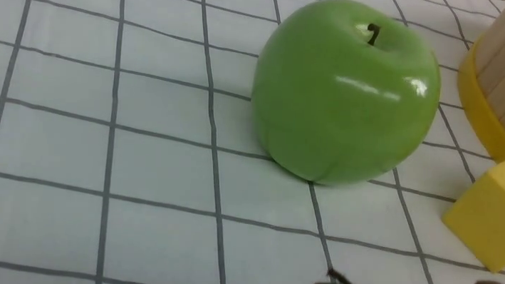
Input: Sorting detections by x ascending, would the apple come before or after an object sitting exactly at the image centre?
Output: after
Input: Moving sideways at a steady speed, the apple would exit the picture quickest by heading which way, right or left?
Output: right
